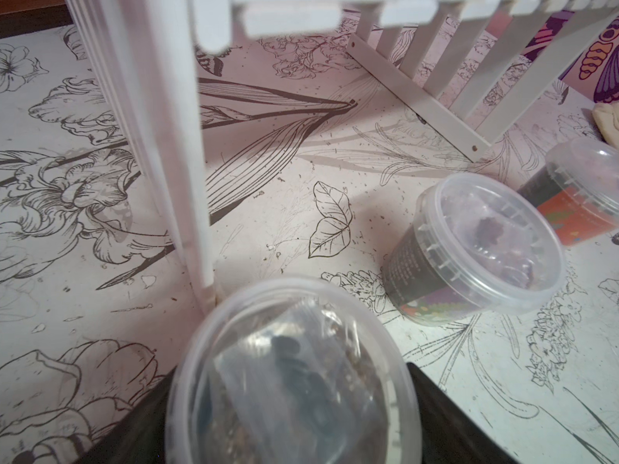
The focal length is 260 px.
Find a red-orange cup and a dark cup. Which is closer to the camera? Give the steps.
Red-orange cup: at (599, 192), depth ≈ 16.5 cm
Dark cup: at (474, 248), depth ≈ 12.1 cm
Compare the depths: 12.1 < 16.5
Closer to the camera: dark cup
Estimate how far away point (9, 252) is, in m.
0.136
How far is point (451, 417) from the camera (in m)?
0.066
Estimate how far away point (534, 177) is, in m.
0.201
